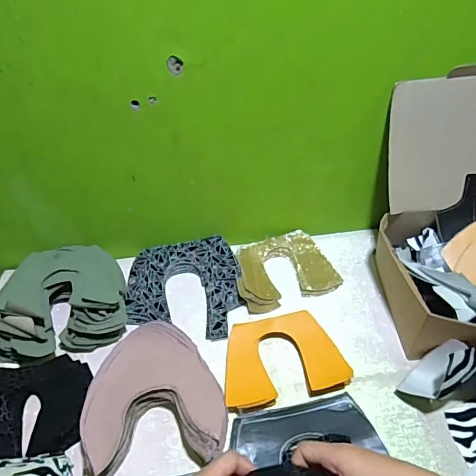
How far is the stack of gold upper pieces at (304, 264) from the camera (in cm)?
72.7
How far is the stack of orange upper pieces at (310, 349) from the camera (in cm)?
60.2
